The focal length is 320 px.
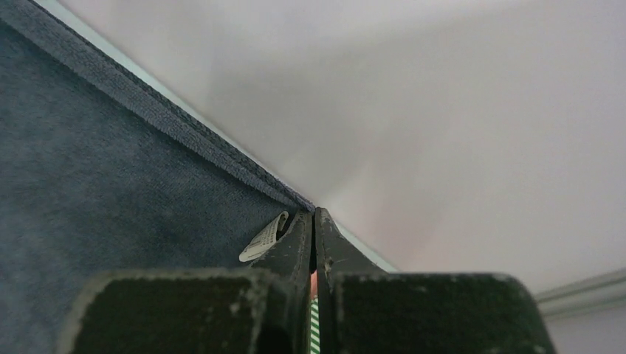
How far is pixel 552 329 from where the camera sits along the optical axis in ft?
1.591

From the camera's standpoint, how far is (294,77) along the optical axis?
505 mm

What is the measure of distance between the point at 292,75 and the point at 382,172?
216mm

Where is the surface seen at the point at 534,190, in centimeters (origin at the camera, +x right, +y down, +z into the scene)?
(29.7, 1.6, 42.7)

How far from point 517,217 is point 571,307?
0.165 metres

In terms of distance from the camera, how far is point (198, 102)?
25.66 inches

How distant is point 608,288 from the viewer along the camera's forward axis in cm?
43.9

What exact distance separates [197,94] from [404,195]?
44.8cm

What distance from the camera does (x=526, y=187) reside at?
430 millimetres

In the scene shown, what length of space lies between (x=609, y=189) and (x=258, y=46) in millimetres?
516

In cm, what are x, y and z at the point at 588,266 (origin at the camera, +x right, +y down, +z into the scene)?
(39.4, 12.7, 45.3)

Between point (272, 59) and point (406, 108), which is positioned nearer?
point (406, 108)

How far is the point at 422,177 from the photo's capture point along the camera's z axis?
1.637 feet

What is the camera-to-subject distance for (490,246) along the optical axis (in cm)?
51.4

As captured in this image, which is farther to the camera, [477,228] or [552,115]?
[477,228]

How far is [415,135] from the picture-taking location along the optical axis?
18.27 inches

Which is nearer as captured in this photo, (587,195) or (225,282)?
(225,282)

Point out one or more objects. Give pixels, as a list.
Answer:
- small white label (264, 240)
